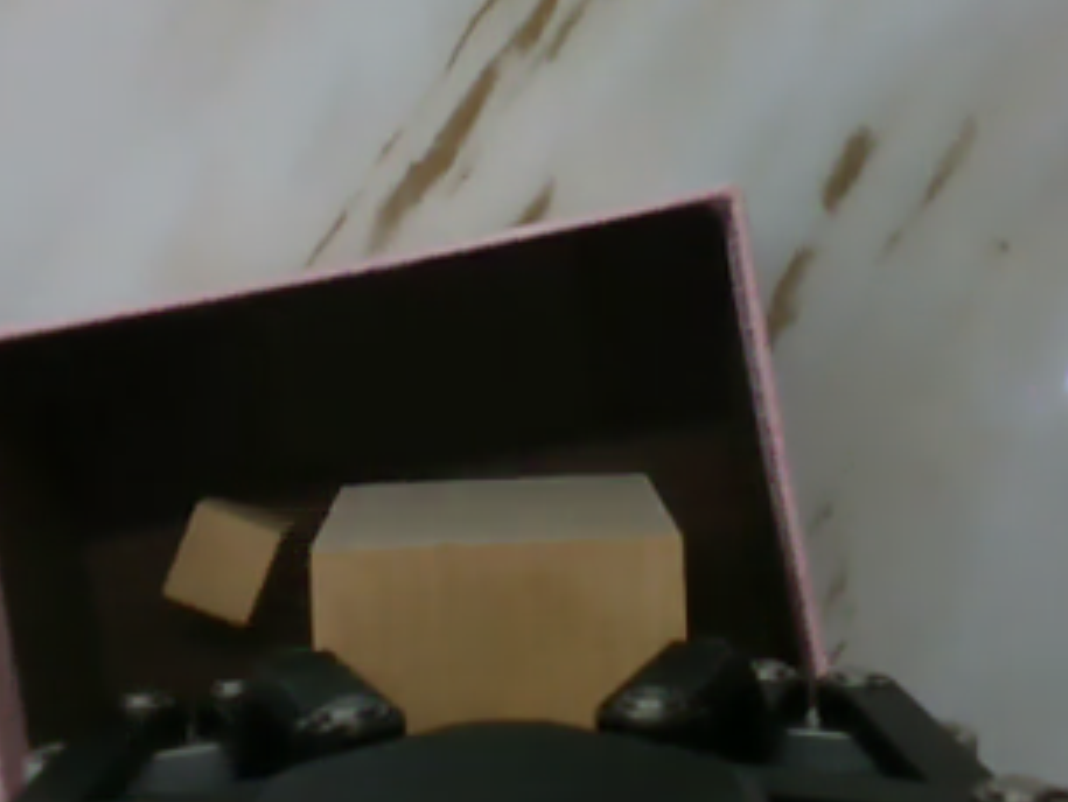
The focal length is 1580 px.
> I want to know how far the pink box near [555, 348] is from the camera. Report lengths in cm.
34.1
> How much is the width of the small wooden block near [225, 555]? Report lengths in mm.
18
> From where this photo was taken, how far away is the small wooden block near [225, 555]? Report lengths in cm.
32.0
